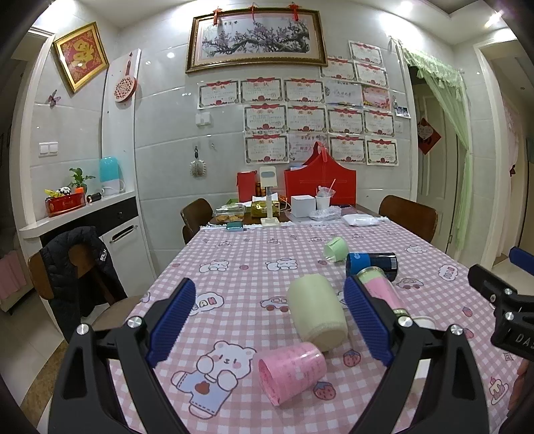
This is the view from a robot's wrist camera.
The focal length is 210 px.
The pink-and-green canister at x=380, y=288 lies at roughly twenty-eight centimetres from the camera.
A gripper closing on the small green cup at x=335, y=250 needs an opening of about six centimetres.
